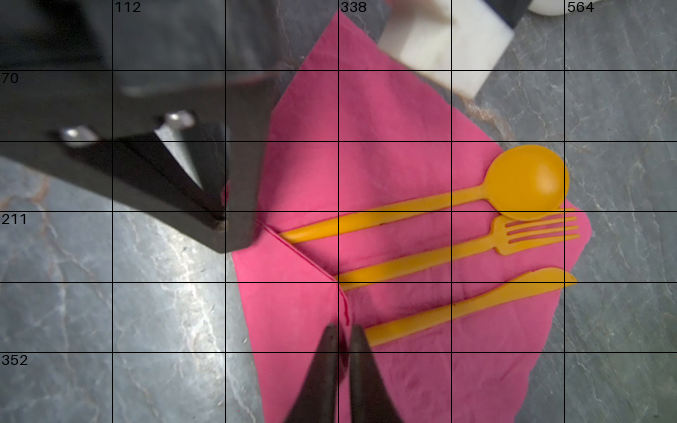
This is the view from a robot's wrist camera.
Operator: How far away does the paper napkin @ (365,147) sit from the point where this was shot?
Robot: Maybe 12.8 centimetres.
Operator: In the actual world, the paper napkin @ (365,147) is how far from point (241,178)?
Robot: approx 7.1 centimetres
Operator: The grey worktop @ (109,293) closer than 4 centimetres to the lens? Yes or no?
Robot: No
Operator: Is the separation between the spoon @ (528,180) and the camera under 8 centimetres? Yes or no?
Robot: No
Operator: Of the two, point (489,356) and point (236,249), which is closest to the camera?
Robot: Point (236,249) is closer.
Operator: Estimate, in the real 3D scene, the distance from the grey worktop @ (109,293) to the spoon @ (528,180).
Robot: Roughly 20.9 centimetres in a straight line.
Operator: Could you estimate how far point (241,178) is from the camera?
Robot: That's 7.7 centimetres.
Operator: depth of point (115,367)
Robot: 10.2 centimetres.
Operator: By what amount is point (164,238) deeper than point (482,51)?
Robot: by 3.7 centimetres
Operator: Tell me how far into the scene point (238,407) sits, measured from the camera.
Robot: 11.1 centimetres.
